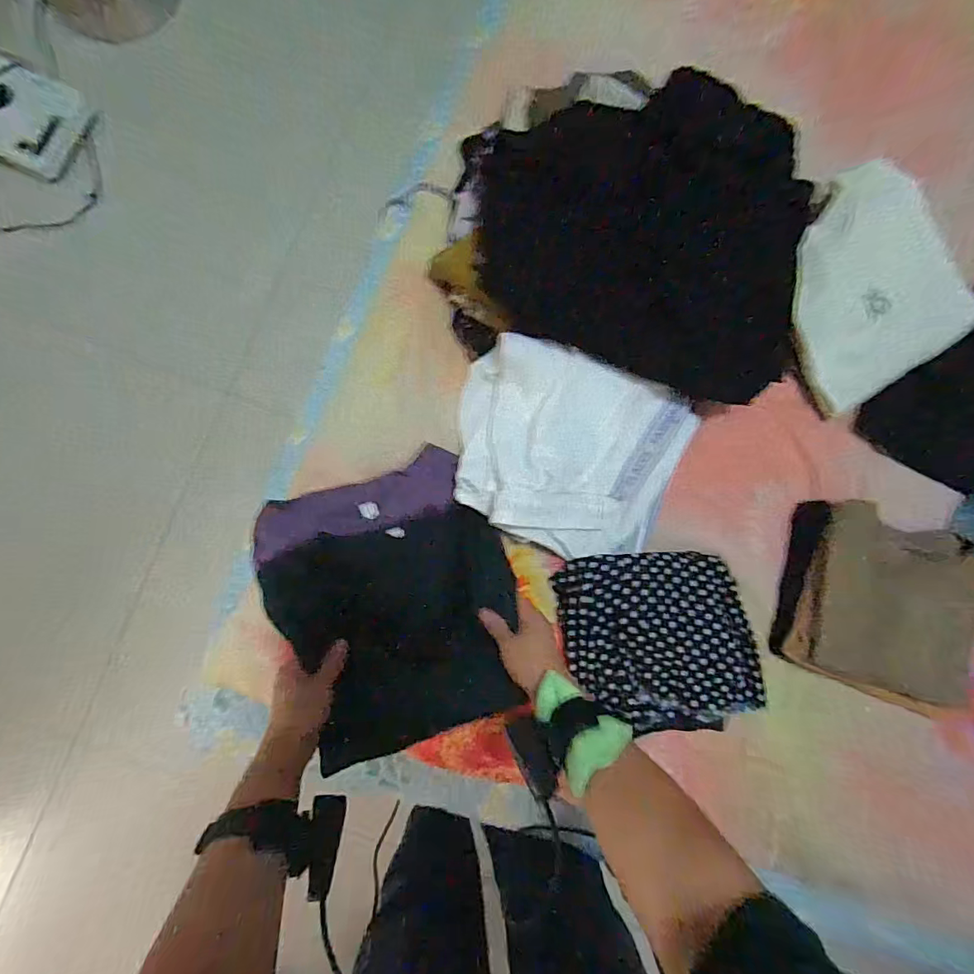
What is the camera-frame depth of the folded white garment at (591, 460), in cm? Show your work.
Edges: (460, 395), (667, 487)
Real size across the view ≈ 27.5 cm
Size in the image = √((667 - 460)² + (487 - 395)²) = 227 px
Focal length ≈ 480 px
Depth = focal length × real size / size in the image = 480 × 27.5 / 227 = 58.1 cm
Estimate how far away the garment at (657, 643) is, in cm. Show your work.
Edges: (561, 643), (756, 643)
Real size across the view ≈ 24.5 cm
Size in the image = 756 - 561 = 195 px
Depth = focal length × real size / size in the image = 480 × 24.5 / 195 = 60.3 cm
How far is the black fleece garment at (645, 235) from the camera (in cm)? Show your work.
Edges: (690, 67), (690, 401)
Real size across the view ≈ 38.1 cm
Size in the image = 401 - 67 = 334 px
Depth = focal length × real size / size in the image = 480 × 38.1 / 334 = 54.8 cm
